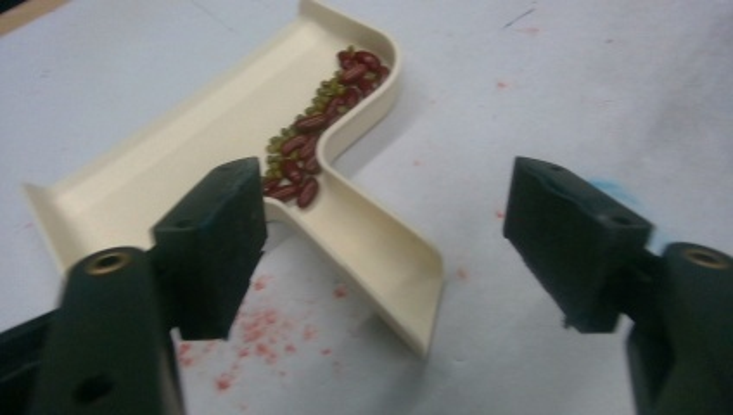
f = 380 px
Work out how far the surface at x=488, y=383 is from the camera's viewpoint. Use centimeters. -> 11.9
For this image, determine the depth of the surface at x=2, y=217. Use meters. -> 0.187
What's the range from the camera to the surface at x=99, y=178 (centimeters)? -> 19.1
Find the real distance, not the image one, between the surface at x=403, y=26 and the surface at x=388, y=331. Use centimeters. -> 17.1
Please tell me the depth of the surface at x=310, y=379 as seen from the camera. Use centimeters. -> 12.8
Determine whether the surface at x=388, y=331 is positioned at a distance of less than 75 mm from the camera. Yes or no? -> No.
